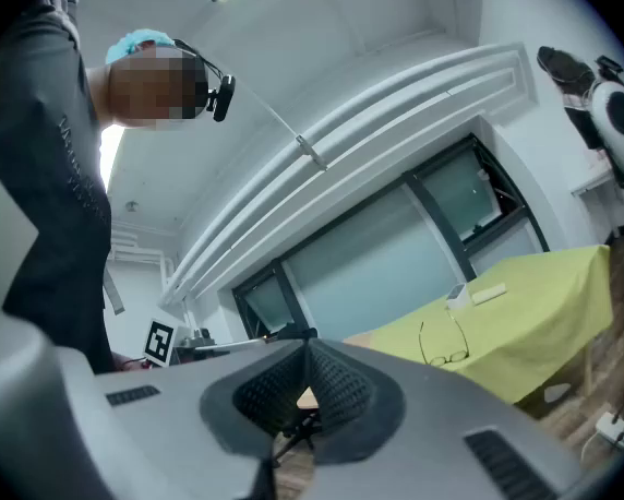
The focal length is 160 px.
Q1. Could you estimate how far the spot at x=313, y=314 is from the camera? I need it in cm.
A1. I'd estimate 177.6 cm.

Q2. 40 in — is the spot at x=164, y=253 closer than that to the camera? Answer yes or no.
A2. no

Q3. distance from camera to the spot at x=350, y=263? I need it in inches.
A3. Around 65.1 in.

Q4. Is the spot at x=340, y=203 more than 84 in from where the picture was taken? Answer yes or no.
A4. no

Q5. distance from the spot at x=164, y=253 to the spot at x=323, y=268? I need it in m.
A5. Roughly 2.578 m in a straight line.

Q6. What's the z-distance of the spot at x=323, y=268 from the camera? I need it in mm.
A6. Looks like 1779 mm.

